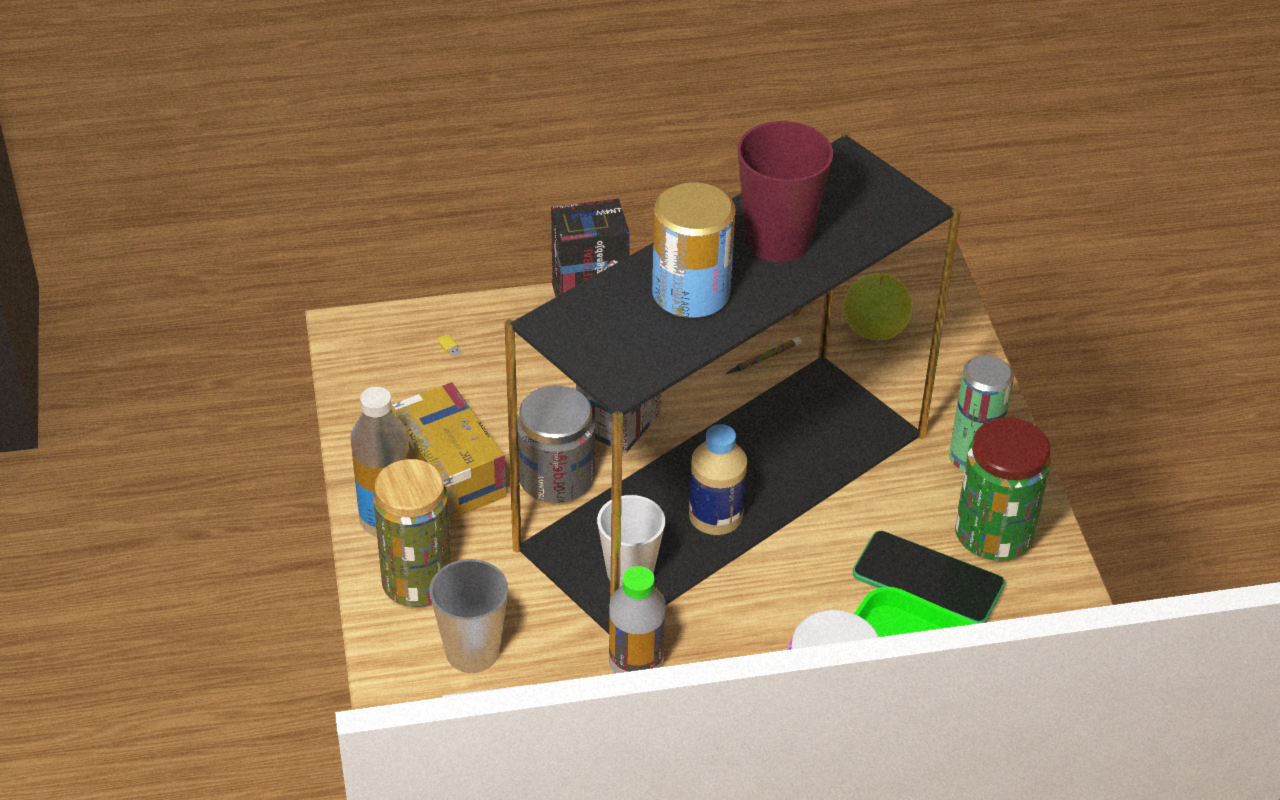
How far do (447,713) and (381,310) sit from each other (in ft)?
3.235

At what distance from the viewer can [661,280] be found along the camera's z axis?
6.764 feet

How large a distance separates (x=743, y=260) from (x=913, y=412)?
15.76 inches

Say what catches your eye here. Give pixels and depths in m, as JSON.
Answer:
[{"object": "phone", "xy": [929, 576], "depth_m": 2.275}, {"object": "box", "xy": [454, 447], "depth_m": 2.313}]

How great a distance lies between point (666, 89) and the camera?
14.200 ft

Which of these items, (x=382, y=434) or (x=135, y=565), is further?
(x=135, y=565)

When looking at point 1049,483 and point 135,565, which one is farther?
point 135,565

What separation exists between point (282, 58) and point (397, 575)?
2374 millimetres

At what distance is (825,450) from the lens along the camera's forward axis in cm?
240.1

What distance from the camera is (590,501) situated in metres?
2.343

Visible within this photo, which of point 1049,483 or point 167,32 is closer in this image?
point 1049,483

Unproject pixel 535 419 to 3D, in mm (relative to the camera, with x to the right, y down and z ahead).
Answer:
(-108, 20, 2289)

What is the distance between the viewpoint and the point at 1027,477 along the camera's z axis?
7.259ft

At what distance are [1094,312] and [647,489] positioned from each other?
1.752 m

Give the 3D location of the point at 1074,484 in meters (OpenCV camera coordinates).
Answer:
(0.707, 0.138, 3.610)

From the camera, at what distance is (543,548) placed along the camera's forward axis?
229.6 centimetres

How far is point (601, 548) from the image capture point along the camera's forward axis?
2.298m

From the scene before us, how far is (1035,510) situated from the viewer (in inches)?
88.90
